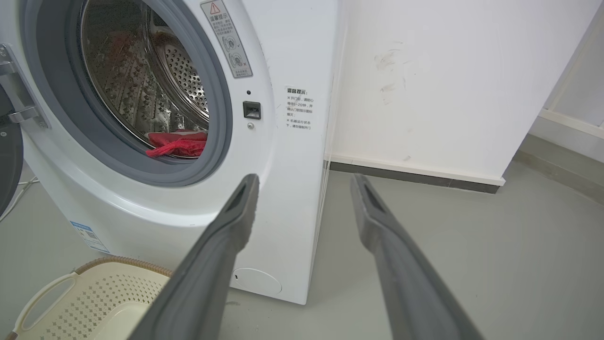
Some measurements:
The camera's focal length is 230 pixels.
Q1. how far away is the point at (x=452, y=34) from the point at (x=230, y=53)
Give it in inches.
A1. 27.7

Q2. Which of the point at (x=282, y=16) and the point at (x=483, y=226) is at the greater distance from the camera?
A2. point at (x=483, y=226)

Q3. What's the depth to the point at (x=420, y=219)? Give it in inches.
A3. 31.4

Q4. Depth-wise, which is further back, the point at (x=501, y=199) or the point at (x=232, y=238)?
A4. point at (x=501, y=199)

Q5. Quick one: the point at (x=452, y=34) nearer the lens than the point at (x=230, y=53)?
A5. No

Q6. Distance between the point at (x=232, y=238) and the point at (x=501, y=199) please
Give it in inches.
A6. 45.3

